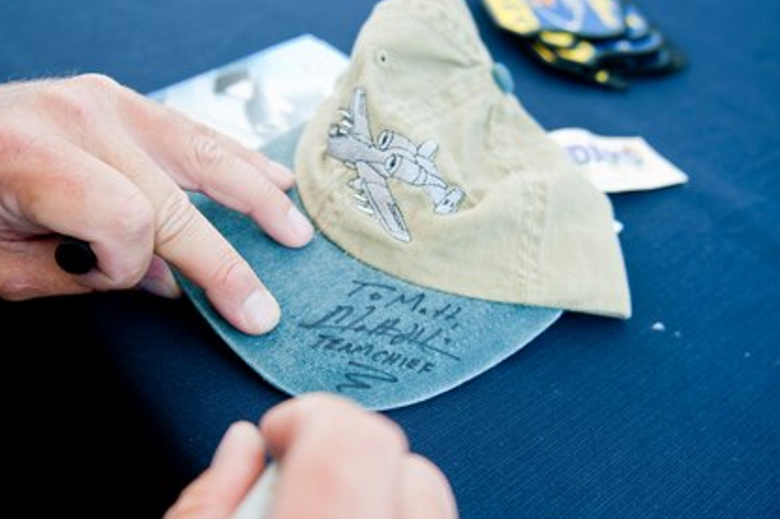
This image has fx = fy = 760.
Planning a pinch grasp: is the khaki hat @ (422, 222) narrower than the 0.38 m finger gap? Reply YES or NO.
YES
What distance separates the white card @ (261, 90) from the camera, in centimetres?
Estimated at 51.6 cm.
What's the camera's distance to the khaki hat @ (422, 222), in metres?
0.390 m or so.
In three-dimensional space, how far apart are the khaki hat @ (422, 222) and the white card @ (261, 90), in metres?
They're about 0.188 m apart.
